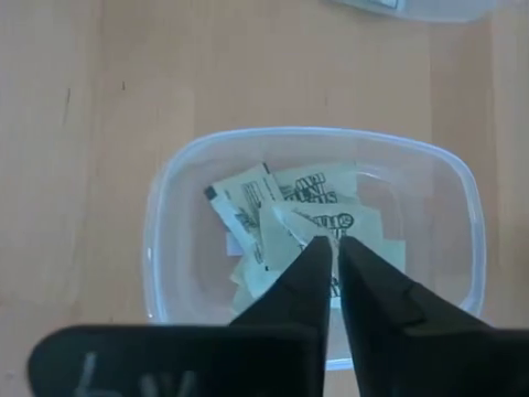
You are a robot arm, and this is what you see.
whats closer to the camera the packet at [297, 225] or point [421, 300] I'd say point [421, 300].
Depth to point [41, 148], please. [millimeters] It's roughly 177mm from the lens.
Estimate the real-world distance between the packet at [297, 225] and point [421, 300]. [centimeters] I get 10.2cm.
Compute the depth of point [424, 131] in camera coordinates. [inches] The camera is 8.3in from point [424, 131].
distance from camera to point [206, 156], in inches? Close to 7.4in.
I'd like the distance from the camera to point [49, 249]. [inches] It's 6.8in away.
